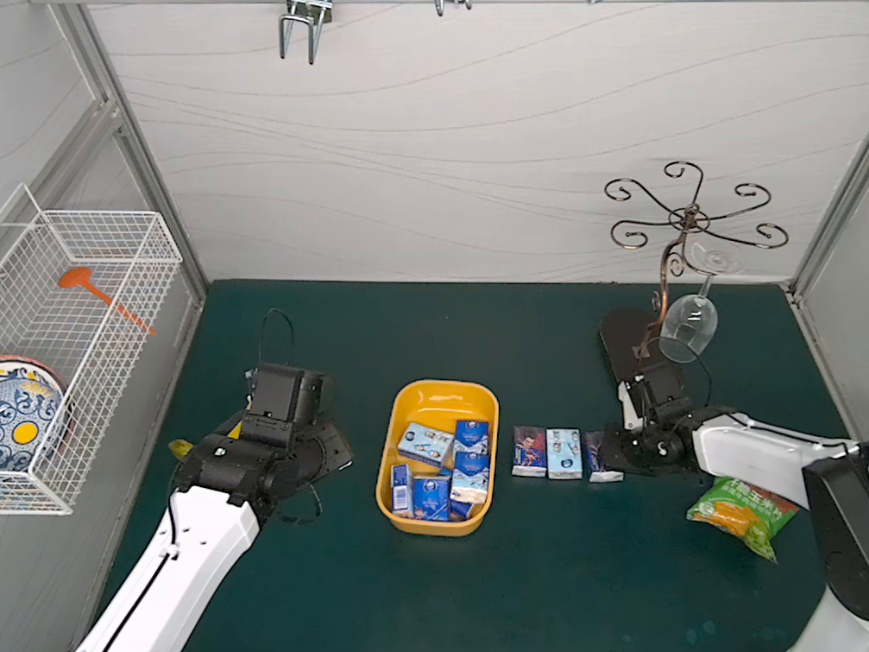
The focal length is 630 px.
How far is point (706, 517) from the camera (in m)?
0.890
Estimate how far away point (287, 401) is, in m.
0.591
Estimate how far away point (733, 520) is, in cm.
88.0
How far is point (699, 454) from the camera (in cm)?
69.5
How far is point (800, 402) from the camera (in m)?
1.080
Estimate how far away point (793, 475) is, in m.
0.559
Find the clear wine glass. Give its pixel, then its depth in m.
(688, 329), 0.903 m
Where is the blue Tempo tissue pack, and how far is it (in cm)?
(430, 496), 90.1 cm
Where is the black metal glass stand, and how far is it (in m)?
(632, 347), 1.119 m
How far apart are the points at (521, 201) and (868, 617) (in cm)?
83.7
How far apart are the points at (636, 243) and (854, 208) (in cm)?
53.4
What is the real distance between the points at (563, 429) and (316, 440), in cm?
42.9
